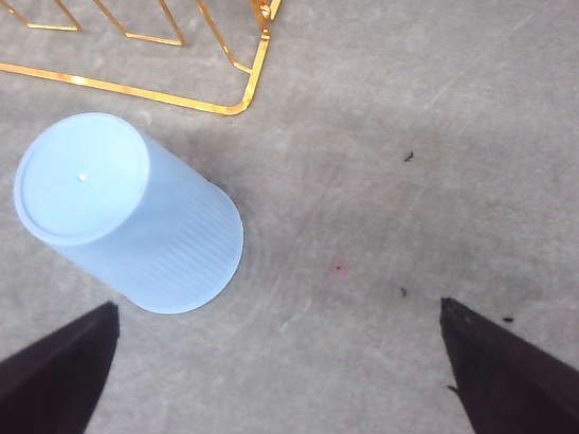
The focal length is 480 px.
Input: If I'm looking through this camera, how far away is the spot at (x=521, y=342) (cm)? Roughly is fine.
Output: 10 cm
Input: quick q: the spot at (x=10, y=311) under 50 cm from the cam? Answer yes or no.
Output: Yes
Input: What distance is there between the spot at (x=371, y=57) and the spot at (x=10, y=311) (cm)? Roughly is fine.
Output: 27 cm
Input: Which of the spot at (x=241, y=113) or the spot at (x=319, y=364) is the shorter distance from the camera?
Output: The spot at (x=319, y=364)
Input: How far is the spot at (x=521, y=342) located from the spot at (x=90, y=40) (cm)? Roughly is fine.
Output: 34 cm
Input: How far does the spot at (x=90, y=40) lie from the point of view of this shot (cm)? Roughly is fine.
Output: 34 cm
Input: Does the spot at (x=371, y=57) sit beyond the 10 cm mark from the camera? Answer yes or no.
Output: Yes
